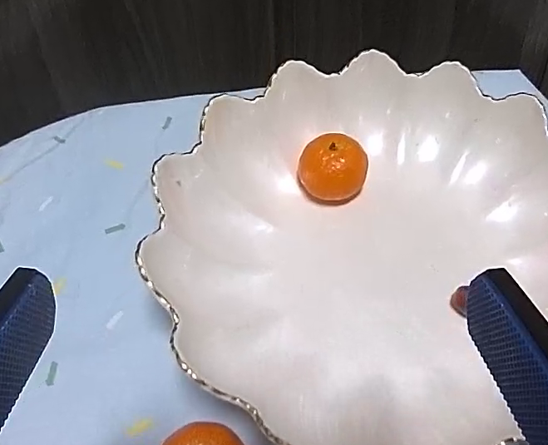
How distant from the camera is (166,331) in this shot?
0.983 ft

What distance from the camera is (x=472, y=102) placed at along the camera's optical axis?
34.1 cm

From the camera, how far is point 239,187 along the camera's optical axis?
33.5 cm

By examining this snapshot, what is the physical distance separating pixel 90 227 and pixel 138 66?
282mm

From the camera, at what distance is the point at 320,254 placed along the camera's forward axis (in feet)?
1.072

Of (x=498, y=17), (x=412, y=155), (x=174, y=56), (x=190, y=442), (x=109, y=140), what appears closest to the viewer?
(x=190, y=442)

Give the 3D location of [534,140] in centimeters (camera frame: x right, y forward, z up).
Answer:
(18.0, 31.7, 5.0)

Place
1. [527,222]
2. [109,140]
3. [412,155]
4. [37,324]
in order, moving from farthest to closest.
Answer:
[109,140] → [412,155] → [527,222] → [37,324]

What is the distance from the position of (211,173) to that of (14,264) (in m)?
0.154

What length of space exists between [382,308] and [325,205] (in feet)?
0.279

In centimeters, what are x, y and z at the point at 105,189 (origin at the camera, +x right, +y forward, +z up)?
(-12.6, 36.9, 2.2)

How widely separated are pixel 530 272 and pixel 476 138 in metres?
0.106

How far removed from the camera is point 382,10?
0.546 meters

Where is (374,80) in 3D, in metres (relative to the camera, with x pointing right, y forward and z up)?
(0.073, 0.353, 0.101)

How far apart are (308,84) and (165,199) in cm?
13.4

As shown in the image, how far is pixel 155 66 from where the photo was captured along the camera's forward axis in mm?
577

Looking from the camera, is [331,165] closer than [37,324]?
No

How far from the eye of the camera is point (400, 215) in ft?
1.126

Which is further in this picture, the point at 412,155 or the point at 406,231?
the point at 412,155

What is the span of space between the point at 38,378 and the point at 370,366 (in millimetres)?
192

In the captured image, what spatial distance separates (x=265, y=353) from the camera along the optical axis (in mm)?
277

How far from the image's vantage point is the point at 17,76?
44.7 cm

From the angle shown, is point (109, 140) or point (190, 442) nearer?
point (190, 442)
